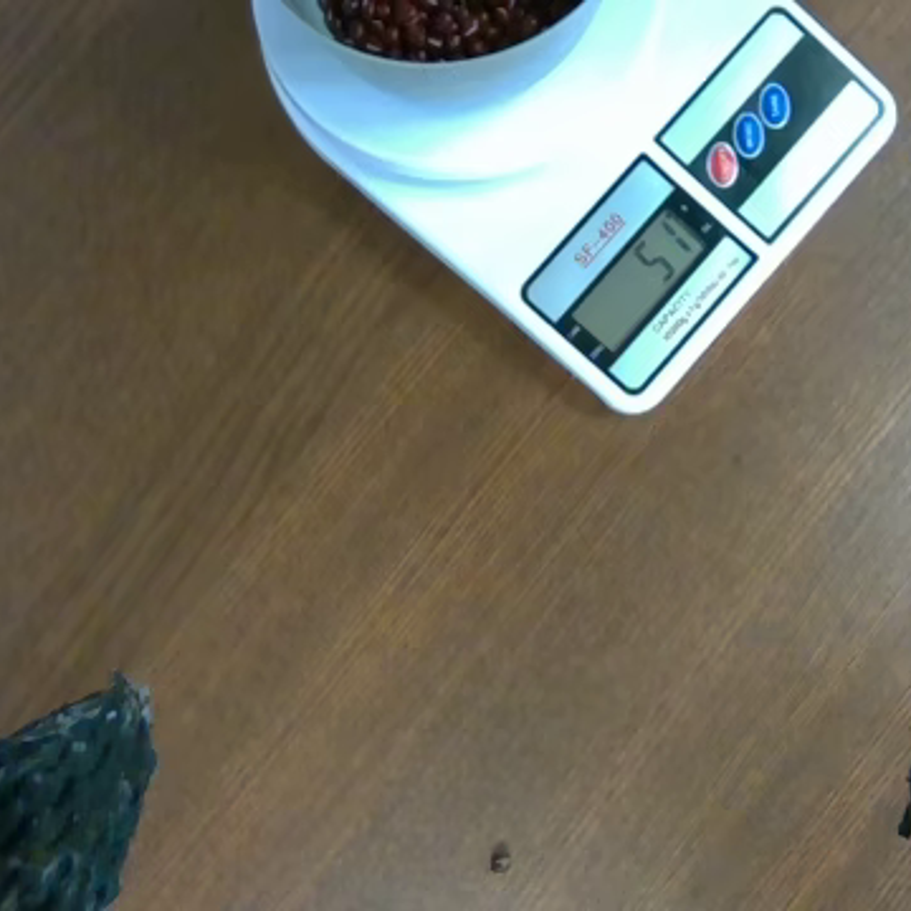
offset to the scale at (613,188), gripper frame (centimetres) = right: 2.4, then up: 3.0, then forward: 23.0
